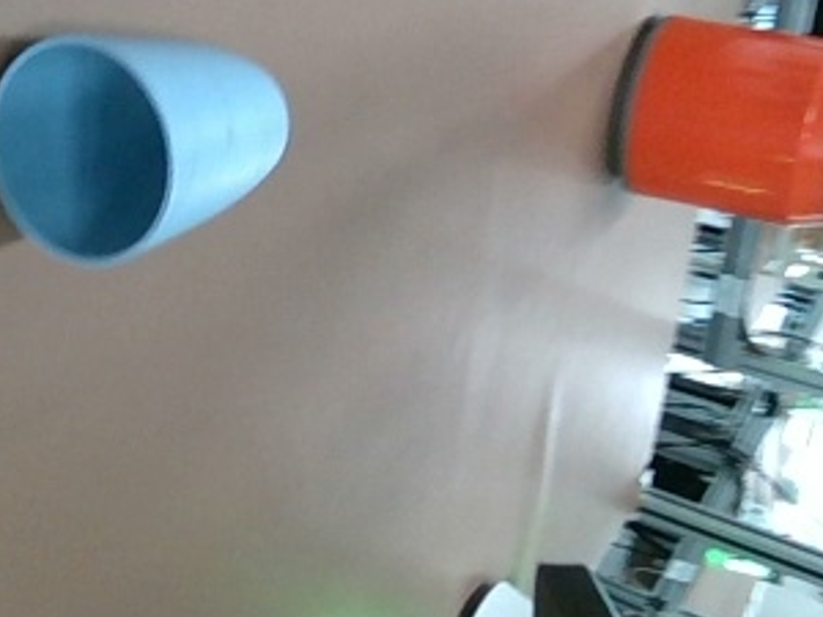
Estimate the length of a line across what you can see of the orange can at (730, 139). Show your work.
Real span ≈ 16.5 cm
Edges: (715, 210), (755, 30)
Apparent span = √((755 − 715)² + (210 − 30)²) = 184 px
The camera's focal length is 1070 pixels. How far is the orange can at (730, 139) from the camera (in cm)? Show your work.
Depth = focal length × real span ÷ apparent span = 1070 × 16.5 ÷ 184 = 96.0 cm
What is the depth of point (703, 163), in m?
0.958
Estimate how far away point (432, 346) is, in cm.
75.4
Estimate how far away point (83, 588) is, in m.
0.476
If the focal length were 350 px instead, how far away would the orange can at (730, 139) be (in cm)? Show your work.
Depth = focal length × real span ÷ apparent span = 350 × 16.5 ÷ 184 = 31.4 cm
